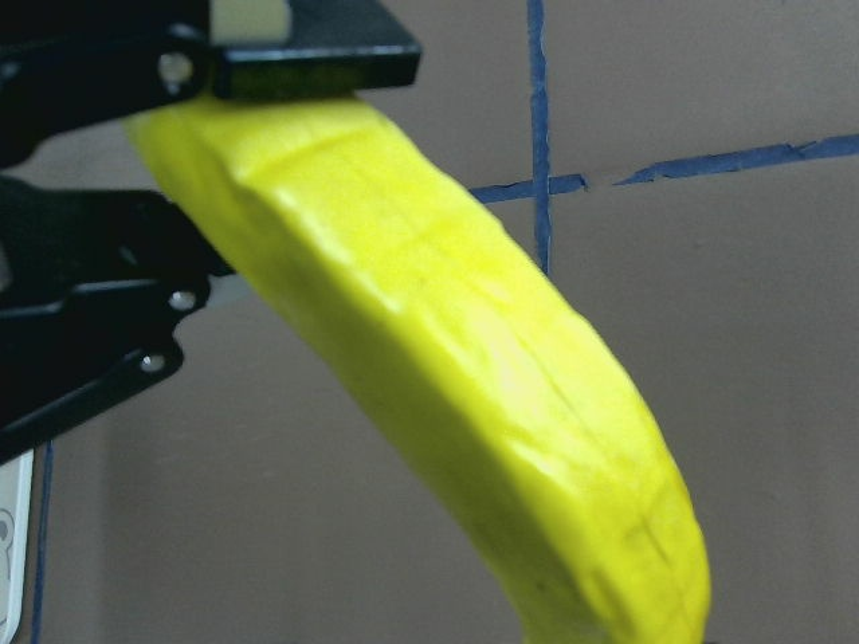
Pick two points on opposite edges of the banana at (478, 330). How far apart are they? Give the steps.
Physical size ≈ 4.2 cm
Opposite edges: (370, 417), (544, 278)
Apparent size = √((544 − 370)² + (417 − 278)²) = 223 px
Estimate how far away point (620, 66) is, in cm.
34.3
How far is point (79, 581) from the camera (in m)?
0.462
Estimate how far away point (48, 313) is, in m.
0.125
